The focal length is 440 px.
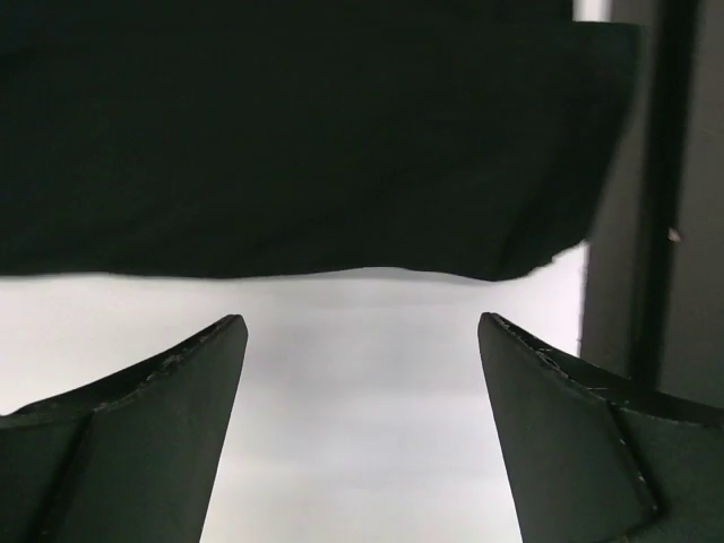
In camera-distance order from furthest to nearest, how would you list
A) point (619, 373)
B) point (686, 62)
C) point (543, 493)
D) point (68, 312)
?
point (68, 312) > point (619, 373) > point (686, 62) > point (543, 493)

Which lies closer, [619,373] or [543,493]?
[543,493]

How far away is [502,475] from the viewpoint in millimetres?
232

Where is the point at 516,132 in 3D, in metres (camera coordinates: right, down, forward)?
(0.067, -0.060, 0.191)

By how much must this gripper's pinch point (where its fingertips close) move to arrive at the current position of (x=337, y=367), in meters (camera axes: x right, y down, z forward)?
(-0.012, 0.033, 0.082)

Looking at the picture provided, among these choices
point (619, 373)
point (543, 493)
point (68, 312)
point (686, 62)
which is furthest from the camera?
point (68, 312)

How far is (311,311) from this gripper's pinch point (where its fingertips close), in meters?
0.08

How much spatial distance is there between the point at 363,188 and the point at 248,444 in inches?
6.26

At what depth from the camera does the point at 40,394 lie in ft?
0.87

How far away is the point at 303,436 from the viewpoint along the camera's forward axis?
0.24 metres

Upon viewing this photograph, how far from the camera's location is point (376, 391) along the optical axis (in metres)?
0.23

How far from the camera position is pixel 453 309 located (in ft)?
0.71

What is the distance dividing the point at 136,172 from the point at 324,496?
203 millimetres

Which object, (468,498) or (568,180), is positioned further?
(468,498)

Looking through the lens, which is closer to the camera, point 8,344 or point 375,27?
point 375,27

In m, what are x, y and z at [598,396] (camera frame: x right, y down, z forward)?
(0.043, 0.023, 0.079)

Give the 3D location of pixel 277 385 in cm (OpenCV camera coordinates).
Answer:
(-4.7, 6.2, 23.9)

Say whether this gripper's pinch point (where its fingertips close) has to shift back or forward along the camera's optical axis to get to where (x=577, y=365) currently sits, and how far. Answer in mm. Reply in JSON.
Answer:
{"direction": "back", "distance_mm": 52}

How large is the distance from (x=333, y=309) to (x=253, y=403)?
73mm

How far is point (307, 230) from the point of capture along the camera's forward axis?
216 millimetres

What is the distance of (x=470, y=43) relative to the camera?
187mm

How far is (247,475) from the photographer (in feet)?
0.83

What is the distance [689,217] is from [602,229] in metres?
0.03

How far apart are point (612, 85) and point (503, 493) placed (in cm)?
20.7

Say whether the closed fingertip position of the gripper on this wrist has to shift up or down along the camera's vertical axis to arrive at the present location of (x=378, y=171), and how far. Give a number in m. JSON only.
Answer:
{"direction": "up", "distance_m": 0.064}

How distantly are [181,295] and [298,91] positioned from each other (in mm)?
122

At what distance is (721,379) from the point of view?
0.20 meters
